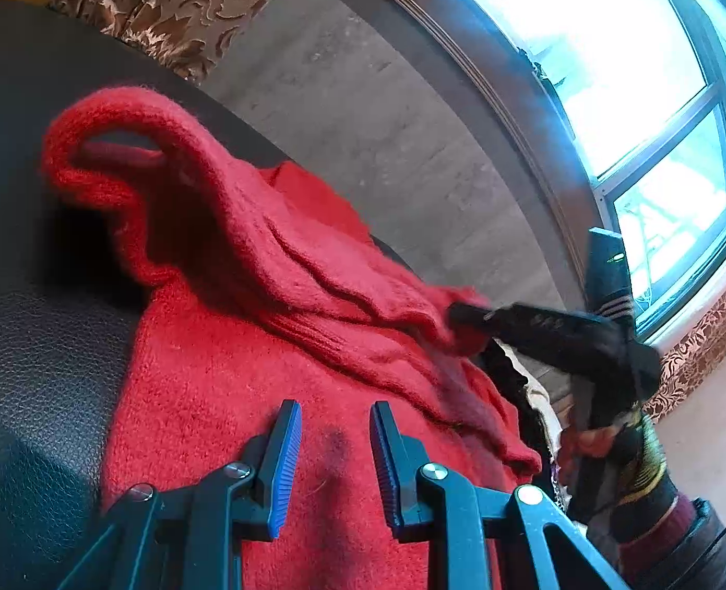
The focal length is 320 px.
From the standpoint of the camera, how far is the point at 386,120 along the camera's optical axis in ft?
1.502

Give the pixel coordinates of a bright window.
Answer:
[629, 73]

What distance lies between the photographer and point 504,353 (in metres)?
0.591

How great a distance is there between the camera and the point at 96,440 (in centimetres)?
6.9

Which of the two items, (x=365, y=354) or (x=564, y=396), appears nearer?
(x=365, y=354)

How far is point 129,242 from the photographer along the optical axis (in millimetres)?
97

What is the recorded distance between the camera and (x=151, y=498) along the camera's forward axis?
5.5 cm

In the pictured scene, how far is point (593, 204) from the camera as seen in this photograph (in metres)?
0.583

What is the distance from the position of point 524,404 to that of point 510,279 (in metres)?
0.275

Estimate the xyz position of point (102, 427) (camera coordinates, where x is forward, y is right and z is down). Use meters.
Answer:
(0.073, -0.084, 0.042)

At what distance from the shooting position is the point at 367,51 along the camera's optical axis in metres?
0.387

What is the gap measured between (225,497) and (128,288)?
0.098 m

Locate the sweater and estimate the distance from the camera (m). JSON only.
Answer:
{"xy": [217, 397], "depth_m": 0.106}

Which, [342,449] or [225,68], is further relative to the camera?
[225,68]

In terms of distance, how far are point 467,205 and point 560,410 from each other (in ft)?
2.605

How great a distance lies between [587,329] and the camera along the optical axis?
0.144 meters

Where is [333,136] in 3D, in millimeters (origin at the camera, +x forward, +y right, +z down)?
(469, -43, -253)

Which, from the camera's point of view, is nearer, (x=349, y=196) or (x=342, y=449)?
(x=342, y=449)

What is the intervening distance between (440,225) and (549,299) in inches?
14.76
